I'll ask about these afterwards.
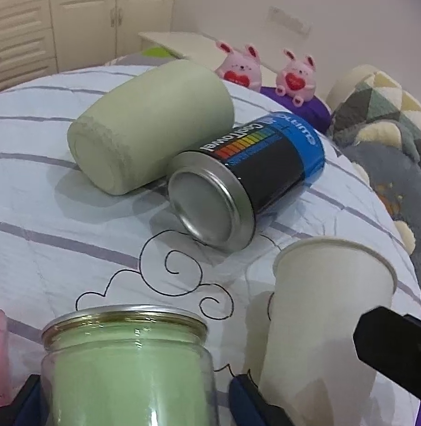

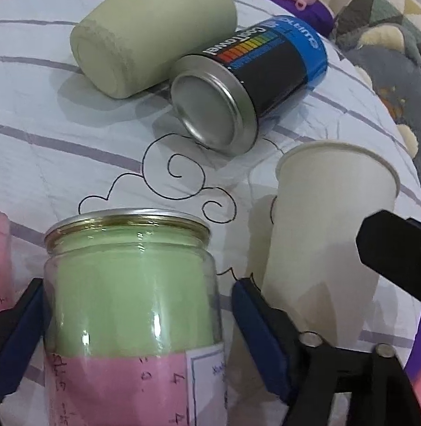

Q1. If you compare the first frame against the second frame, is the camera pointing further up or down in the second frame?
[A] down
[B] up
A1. A

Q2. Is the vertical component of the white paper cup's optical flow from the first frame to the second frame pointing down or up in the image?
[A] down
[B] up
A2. B

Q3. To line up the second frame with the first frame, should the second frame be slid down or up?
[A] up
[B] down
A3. B

